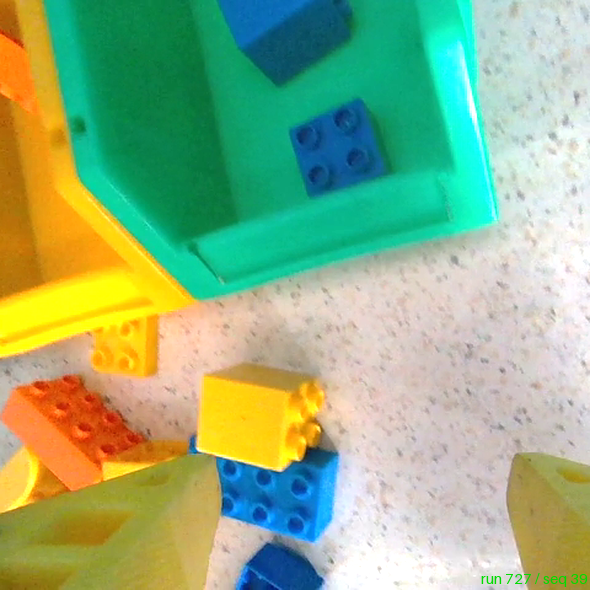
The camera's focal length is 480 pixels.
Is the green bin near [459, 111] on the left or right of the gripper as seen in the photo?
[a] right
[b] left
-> [a] right
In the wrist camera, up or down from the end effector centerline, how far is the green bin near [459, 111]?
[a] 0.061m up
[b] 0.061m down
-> [a] 0.061m up
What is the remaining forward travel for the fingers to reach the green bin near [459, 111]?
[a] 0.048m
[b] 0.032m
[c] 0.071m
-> [c] 0.071m
